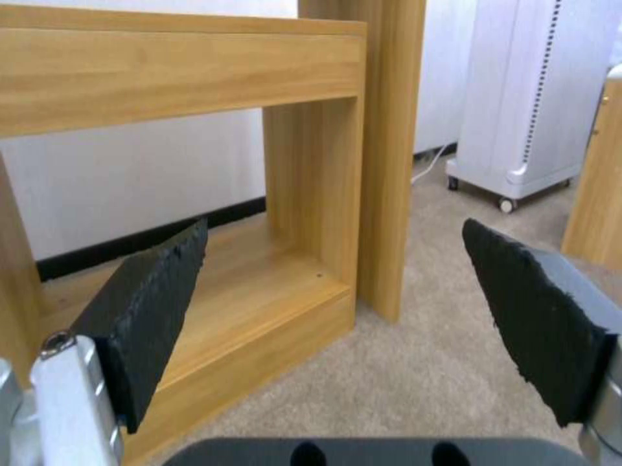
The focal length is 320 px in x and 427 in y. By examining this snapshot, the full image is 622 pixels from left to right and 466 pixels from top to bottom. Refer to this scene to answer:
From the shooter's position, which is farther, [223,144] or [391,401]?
[223,144]

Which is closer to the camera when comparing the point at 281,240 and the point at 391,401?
the point at 391,401

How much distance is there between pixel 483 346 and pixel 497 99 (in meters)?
0.822

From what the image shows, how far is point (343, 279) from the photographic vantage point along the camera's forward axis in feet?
2.338

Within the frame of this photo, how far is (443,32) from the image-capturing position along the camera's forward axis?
1625 mm

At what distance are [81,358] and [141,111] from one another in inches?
15.05

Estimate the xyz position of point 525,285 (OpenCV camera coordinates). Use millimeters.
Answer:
(63, 12, 92)

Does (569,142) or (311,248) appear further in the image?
(569,142)

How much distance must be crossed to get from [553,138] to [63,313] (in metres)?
1.598

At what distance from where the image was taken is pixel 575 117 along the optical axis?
4.089ft

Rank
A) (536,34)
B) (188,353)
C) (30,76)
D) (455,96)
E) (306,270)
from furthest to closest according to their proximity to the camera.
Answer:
(455,96)
(536,34)
(306,270)
(188,353)
(30,76)

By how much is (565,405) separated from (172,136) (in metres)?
1.076

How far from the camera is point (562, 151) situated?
4.172 ft

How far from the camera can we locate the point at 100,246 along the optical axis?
3.110 ft

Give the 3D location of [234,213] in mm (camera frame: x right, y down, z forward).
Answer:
(-292, -48, 1189)

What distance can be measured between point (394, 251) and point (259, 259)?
0.329 metres

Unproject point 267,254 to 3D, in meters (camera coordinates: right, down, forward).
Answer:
(-0.114, 0.046, 0.815)

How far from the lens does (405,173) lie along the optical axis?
644mm

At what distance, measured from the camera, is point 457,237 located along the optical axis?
1.089m

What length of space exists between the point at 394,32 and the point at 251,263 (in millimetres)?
493

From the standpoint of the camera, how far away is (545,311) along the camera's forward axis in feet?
0.280

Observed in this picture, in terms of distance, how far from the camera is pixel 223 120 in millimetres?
1078

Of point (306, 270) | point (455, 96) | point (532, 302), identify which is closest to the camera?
point (532, 302)
